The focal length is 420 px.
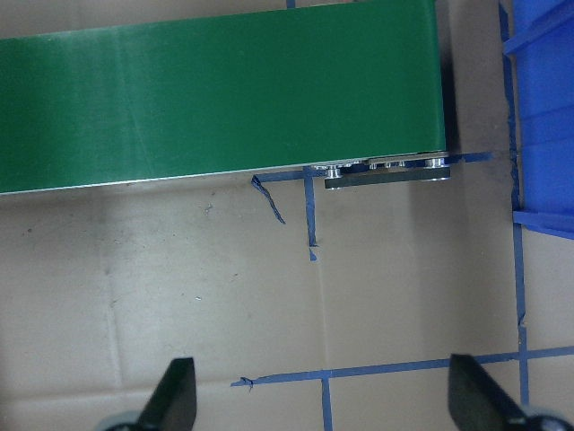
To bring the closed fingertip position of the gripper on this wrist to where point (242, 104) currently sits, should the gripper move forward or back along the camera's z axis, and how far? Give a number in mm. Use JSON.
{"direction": "forward", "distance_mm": 246}

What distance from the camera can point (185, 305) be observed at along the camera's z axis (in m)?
0.49

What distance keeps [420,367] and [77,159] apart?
0.44 m

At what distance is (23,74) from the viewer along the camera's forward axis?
0.41m

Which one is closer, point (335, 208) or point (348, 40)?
point (348, 40)

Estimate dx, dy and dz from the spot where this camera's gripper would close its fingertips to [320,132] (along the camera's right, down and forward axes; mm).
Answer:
(19, -139, 247)

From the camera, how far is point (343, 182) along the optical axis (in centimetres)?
43.2

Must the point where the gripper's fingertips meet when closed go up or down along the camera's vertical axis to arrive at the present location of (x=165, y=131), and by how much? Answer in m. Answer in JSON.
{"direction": "up", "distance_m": 0.140}

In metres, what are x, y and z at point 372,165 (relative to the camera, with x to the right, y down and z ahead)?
(0.083, -0.049, 0.412)

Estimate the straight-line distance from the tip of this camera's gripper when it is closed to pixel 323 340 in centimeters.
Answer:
34.9

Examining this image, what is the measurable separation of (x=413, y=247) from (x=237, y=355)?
24.5 centimetres

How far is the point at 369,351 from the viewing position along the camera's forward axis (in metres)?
0.50

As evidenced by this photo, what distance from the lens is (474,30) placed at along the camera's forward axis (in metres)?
0.47

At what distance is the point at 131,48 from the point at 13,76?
121 millimetres

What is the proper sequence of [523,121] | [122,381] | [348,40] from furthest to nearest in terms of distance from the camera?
[122,381] > [523,121] > [348,40]

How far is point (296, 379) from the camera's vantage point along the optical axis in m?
0.50

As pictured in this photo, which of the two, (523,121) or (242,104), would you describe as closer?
(242,104)

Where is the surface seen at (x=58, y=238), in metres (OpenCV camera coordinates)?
(-0.270, 0.027, 0.489)

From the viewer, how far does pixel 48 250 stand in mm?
490

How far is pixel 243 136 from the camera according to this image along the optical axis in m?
0.41

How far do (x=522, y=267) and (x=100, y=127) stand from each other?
19.23 inches

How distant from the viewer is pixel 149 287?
493mm

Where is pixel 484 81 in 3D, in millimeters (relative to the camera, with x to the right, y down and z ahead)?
(223, -153, 474)

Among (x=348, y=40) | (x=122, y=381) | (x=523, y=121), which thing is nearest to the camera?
(x=348, y=40)

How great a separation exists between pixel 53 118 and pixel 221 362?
1.059ft

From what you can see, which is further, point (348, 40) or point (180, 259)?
point (180, 259)

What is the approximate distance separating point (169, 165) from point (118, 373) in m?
0.27
